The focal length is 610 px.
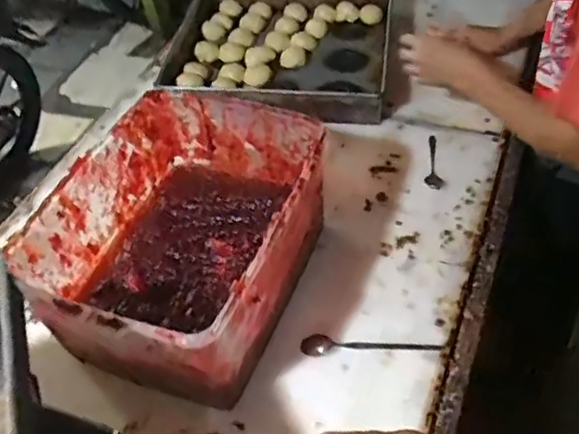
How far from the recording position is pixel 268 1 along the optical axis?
147.1 cm

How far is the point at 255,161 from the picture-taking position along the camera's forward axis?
0.934 meters

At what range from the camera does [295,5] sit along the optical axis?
1.459m

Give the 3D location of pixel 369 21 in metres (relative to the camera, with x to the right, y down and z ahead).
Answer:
(0.180, -0.442, 1.378)

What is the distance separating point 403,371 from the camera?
0.757m

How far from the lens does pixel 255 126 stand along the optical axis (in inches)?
34.87

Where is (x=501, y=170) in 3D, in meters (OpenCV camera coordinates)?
(0.343, -0.075, 0.983)

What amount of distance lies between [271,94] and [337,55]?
0.254 metres

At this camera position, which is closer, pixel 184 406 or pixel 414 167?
pixel 184 406

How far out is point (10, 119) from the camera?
105.89 inches

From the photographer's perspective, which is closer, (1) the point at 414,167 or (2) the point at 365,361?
(2) the point at 365,361

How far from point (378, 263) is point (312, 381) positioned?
211 millimetres

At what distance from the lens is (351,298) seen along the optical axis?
33.09 inches

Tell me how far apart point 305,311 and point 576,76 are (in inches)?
20.79

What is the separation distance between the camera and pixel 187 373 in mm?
689

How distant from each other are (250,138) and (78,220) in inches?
10.55

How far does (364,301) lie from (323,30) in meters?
0.717

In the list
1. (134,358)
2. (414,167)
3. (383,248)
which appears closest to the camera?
(134,358)

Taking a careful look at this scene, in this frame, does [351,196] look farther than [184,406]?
Yes

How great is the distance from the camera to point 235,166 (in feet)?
3.129

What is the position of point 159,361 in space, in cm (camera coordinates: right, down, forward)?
(-14.7, 16.2, 69.2)

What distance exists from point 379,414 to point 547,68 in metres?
0.629

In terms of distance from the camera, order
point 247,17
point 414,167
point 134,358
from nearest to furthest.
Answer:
point 134,358, point 414,167, point 247,17
